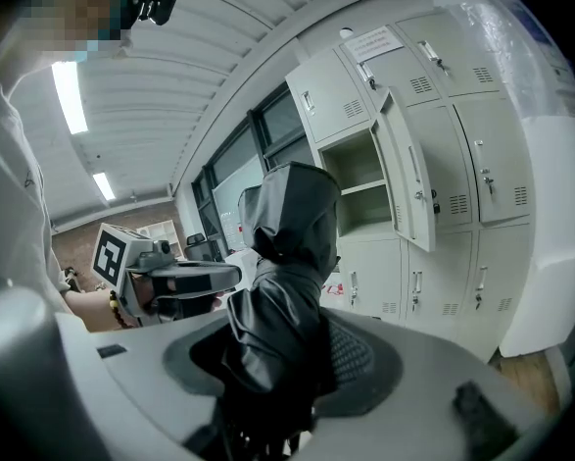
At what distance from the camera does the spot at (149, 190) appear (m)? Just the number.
3.30
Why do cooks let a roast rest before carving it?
Resting lets the juices settle back into the meat so it stays moist when sliced.
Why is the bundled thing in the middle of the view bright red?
It's black, not red.
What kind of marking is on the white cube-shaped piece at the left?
It has a blocky black-and-white square marker pattern on it.
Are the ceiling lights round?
No, they're long and straight.
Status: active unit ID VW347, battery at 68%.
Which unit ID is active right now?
VW347
